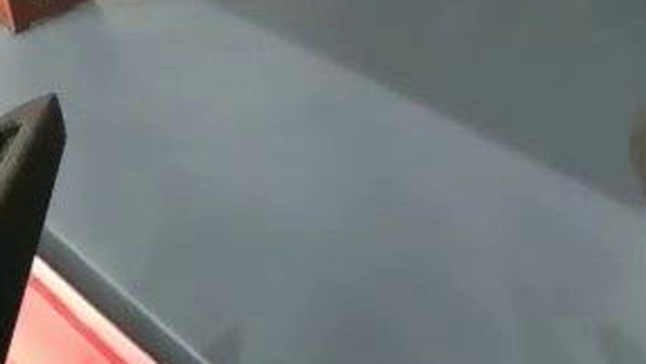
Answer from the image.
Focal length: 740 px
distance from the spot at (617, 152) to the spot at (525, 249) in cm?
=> 6.7 cm
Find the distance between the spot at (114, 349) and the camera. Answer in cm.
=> 24.1 cm
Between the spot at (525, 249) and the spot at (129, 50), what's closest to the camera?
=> The spot at (525, 249)
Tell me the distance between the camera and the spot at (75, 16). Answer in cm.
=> 35.2 cm
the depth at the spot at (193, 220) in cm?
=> 26.3 cm
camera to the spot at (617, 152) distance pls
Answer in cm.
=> 29.1 cm
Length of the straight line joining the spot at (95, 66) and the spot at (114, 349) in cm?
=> 13.9 cm
